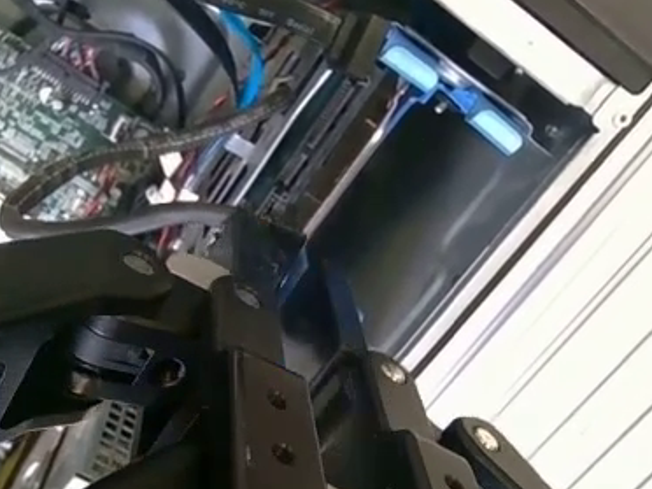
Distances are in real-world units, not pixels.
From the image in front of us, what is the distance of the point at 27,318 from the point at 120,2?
0.866 feet

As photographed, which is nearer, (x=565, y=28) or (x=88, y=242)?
(x=88, y=242)

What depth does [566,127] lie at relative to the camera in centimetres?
20.2

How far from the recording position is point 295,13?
0.157m

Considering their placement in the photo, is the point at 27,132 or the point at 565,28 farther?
the point at 27,132

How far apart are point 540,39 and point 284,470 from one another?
5.58 inches

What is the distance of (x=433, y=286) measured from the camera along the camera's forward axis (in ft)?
0.753

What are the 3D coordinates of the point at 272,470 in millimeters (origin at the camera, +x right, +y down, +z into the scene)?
(-6, 26, 78)

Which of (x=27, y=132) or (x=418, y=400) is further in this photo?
(x=27, y=132)

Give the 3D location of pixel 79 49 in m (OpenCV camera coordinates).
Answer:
(-0.110, -0.087, 0.308)

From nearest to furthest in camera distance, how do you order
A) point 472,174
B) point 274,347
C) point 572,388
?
1. point 274,347
2. point 472,174
3. point 572,388

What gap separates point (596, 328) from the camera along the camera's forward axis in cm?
41.1

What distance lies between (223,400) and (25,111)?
27.4 cm

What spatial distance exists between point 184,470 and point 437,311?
0.145 meters

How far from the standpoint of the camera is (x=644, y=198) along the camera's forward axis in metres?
0.386

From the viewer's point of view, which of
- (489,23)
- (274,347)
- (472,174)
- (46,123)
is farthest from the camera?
(46,123)

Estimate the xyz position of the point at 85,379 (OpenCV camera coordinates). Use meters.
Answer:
(-0.037, 0.021, 0.103)

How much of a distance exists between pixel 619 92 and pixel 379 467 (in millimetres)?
133

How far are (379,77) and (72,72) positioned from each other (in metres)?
0.172

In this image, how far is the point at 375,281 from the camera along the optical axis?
10.59 inches

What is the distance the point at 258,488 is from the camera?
0.074m

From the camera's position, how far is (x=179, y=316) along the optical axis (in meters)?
0.110

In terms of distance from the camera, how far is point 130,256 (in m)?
0.109
